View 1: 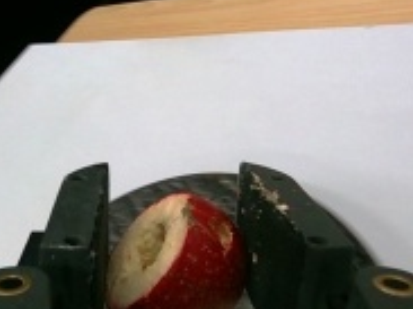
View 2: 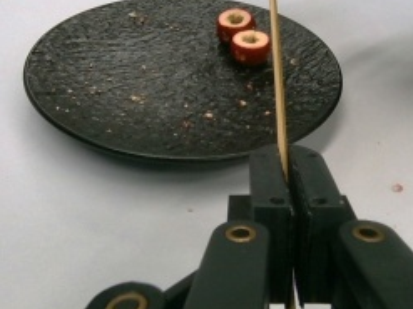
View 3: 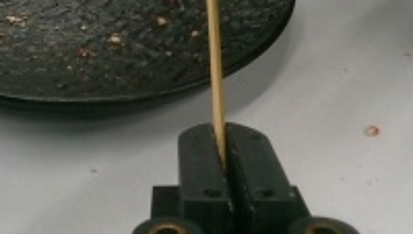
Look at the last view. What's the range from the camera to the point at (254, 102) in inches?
~8.0 inches
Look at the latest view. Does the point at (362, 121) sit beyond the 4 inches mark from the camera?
yes
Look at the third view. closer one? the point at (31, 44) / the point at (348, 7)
the point at (31, 44)
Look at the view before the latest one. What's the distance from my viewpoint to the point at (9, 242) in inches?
~6.8 inches
